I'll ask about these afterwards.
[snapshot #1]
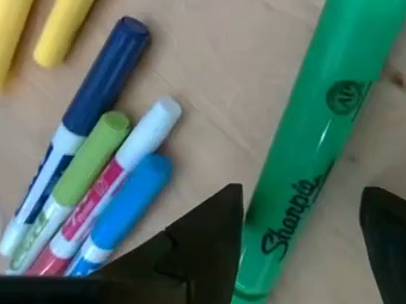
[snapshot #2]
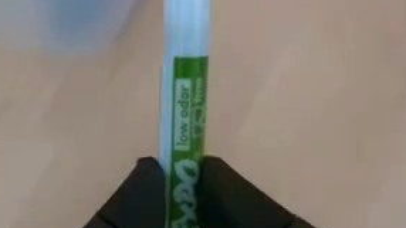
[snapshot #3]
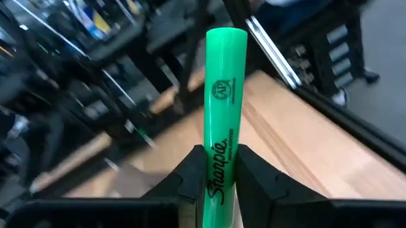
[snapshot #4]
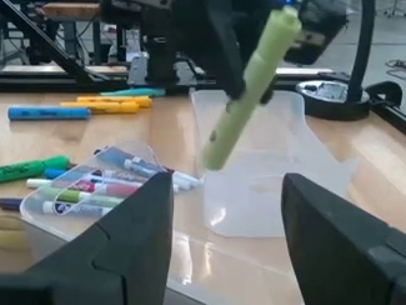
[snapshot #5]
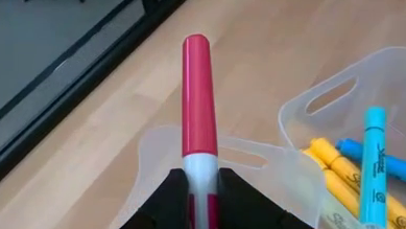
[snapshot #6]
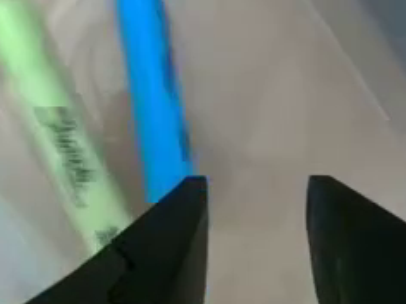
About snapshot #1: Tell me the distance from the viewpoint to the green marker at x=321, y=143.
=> Roughly 90 mm.
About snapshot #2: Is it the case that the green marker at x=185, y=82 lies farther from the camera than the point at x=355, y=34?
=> Nope
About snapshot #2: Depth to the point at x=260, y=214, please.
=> Roughly 78 mm.
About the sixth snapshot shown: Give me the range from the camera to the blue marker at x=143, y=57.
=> Roughly 191 mm from the viewpoint.
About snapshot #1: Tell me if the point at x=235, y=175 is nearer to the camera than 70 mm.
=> Nope
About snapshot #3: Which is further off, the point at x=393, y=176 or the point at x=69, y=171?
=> That's the point at x=69, y=171.
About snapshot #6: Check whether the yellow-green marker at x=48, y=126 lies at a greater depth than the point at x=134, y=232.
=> Yep
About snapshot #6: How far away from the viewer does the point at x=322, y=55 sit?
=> It's about 213 mm away.
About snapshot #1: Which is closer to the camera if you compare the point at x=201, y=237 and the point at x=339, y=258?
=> The point at x=201, y=237 is the nearer one.
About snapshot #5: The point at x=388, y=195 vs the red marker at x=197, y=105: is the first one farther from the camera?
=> Yep
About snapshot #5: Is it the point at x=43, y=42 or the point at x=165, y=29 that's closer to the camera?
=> That would be the point at x=165, y=29.
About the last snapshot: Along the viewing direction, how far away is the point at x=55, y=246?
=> It's about 205 mm away.
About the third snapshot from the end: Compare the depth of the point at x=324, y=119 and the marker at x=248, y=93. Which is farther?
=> The point at x=324, y=119 is deeper.
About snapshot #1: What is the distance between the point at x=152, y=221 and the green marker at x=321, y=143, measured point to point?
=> That's roughly 82 mm.
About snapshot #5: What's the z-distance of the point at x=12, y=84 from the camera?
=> It's roughly 2085 mm from the lens.
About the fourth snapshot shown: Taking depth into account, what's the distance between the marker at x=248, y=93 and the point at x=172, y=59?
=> Roughly 524 mm.
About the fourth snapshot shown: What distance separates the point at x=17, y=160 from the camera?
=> Somewhere near 504 mm.
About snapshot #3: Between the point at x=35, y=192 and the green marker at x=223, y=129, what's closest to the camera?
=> I'd say the green marker at x=223, y=129.
